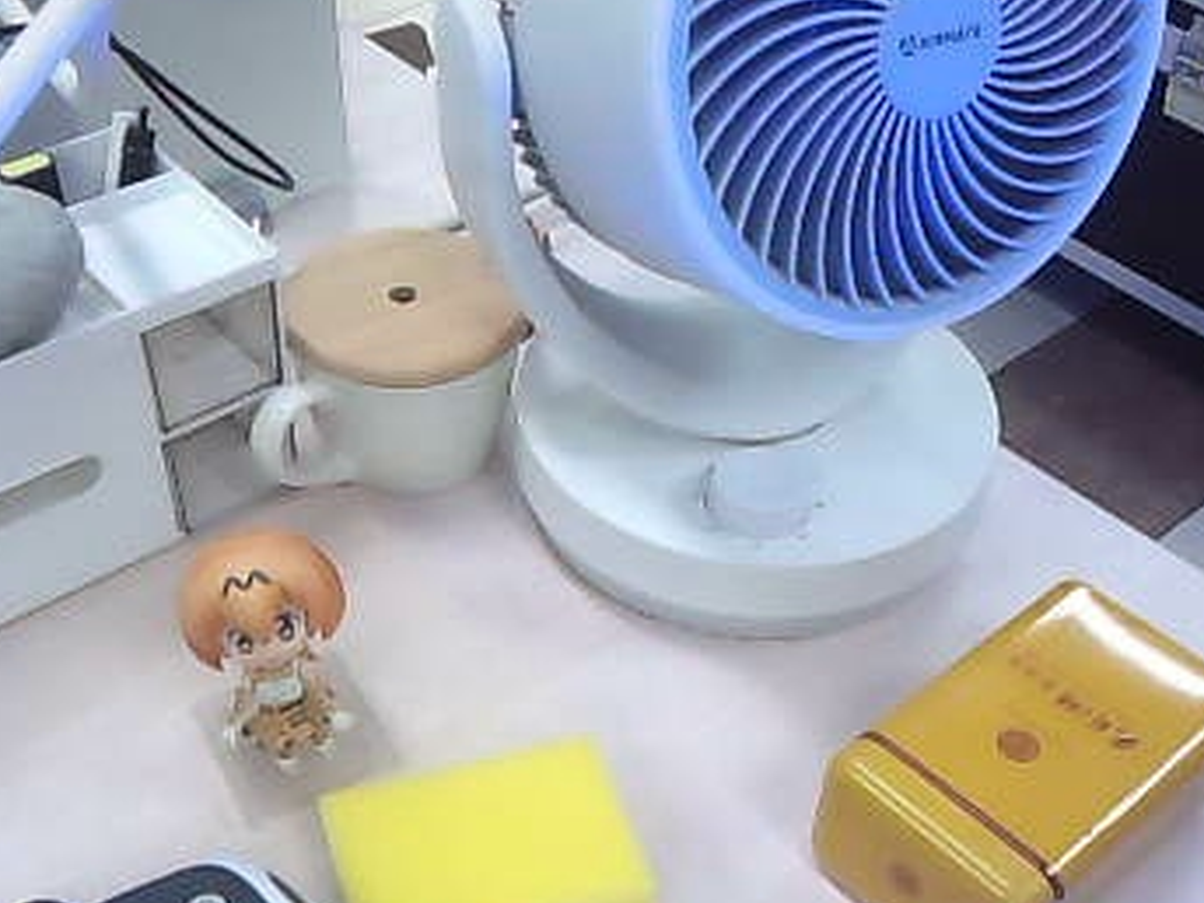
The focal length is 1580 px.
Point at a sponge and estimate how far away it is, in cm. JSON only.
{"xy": [481, 869], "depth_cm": 52.8}
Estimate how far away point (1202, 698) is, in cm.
54.8
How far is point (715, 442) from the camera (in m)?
0.645
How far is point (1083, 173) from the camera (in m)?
0.545
